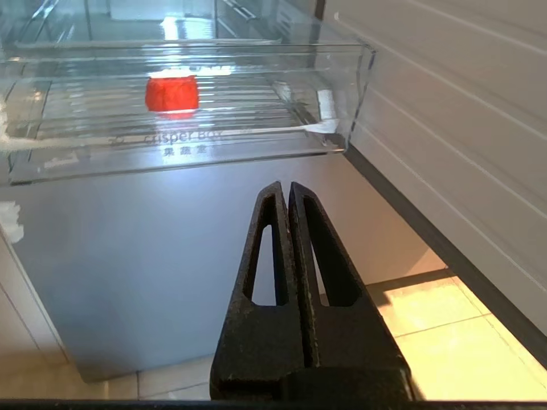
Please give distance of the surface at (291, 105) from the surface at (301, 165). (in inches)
9.7 in or so.
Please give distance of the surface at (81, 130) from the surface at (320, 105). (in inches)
12.8 in or so.
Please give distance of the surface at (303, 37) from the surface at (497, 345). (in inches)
47.0 in or so.
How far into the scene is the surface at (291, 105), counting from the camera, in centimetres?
Looks like 53.9 cm.
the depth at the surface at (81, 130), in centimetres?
It's about 42.5 cm away.
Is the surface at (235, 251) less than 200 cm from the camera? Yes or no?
Yes.
